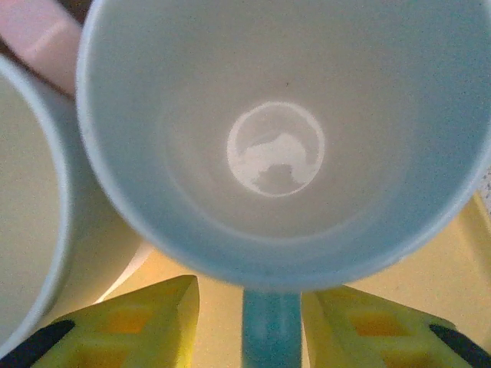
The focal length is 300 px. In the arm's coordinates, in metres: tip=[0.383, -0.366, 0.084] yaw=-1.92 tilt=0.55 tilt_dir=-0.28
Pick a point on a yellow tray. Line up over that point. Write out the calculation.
Yellow tray: at (443, 280)
Spot straight below the gripper: (249, 293)
Gap right in the image ≈ 0.095 m
Gap up in the image ≈ -0.009 m (measured parallel to the ground, though from here the point appears above the landing spot)
Image right, in the arm's axes = (cos(yaw), sin(yaw)) = (cos(-1.92), sin(-1.92)) = (-0.342, -0.940)
Image up, in the arm's axes = (-sin(yaw), cos(yaw)) = (0.940, -0.342)
Move = gap right · image right + gap up · image up = 0.095 · (-0.342, -0.940) + (-0.009) · (0.940, -0.342) = (-0.041, -0.086) m
Goal = tip + move = (0.383, -0.366) + (-0.041, -0.086) = (0.342, -0.452) m
Distance to move = √((-0.041)² + (-0.086)²) = 0.095 m
Lined up already (within 0.02 m)? 0.095 ≥ 0.02, so no
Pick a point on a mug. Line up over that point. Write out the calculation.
Mug: at (69, 245)
Spot straight below the gripper: (249, 293)
Gap right in the image ≈ -0.035 m
Gap up in the image ≈ 0.019 m
Image right, in the arm's axes = (cos(yaw), sin(yaw)) = (cos(-1.92), sin(-1.92)) = (-0.342, -0.940)
Image up, in the arm's axes = (-sin(yaw), cos(yaw)) = (0.940, -0.342)
Move = gap right · image right + gap up · image up = -0.035 · (-0.342, -0.940) + 0.019 · (0.940, -0.342) = (0.030, 0.026) m
Goal = tip + move = (0.383, -0.366) + (0.030, 0.026) = (0.413, -0.340) m
Distance to move = √(0.030² + 0.026²) = 0.040 m
Lined up already (within 0.02 m)? 0.040 ≥ 0.02, so no
